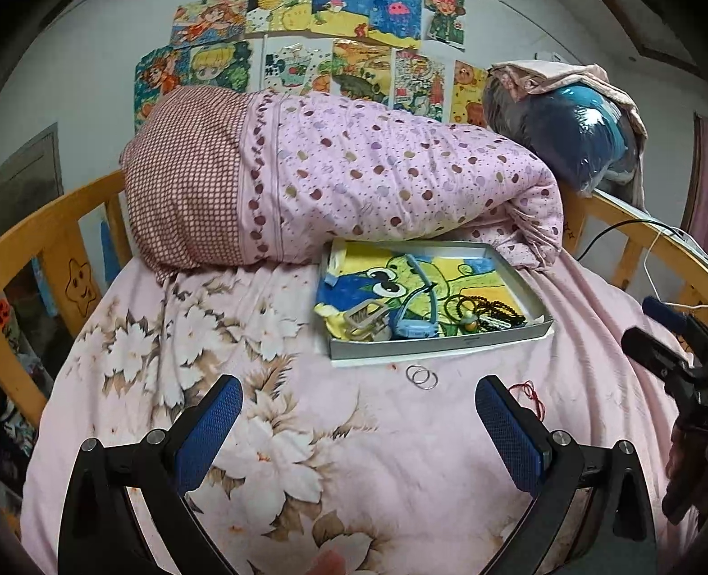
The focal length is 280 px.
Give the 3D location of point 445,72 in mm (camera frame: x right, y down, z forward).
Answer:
(422, -1019, 959)

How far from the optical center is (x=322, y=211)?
407mm

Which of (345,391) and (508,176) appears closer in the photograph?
(345,391)

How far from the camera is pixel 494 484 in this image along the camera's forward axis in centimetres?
18.8

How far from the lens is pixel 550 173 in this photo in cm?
44.5

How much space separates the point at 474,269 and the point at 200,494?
555 mm

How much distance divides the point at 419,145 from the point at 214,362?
493mm

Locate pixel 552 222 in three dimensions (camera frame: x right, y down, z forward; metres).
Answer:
(0.444, -0.150, 0.494)

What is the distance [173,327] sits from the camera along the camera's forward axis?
330mm

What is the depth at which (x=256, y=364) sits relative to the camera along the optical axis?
12.21 inches

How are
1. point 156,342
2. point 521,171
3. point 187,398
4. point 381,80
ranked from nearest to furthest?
point 187,398 < point 156,342 < point 521,171 < point 381,80

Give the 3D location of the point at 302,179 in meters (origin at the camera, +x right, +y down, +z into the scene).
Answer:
(-0.081, -0.171, 0.409)

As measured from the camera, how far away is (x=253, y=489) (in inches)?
7.10

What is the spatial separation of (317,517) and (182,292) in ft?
1.30

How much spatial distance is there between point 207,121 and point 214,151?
0.09 m

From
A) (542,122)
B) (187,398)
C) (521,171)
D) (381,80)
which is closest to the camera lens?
(187,398)

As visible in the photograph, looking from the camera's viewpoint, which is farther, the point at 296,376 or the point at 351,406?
the point at 296,376

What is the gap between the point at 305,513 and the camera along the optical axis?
16.9 cm

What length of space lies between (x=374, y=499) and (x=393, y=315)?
0.850 ft

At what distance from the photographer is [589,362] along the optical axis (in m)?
0.30

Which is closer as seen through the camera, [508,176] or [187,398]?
[187,398]

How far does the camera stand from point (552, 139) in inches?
18.69

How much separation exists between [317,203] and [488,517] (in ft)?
1.45
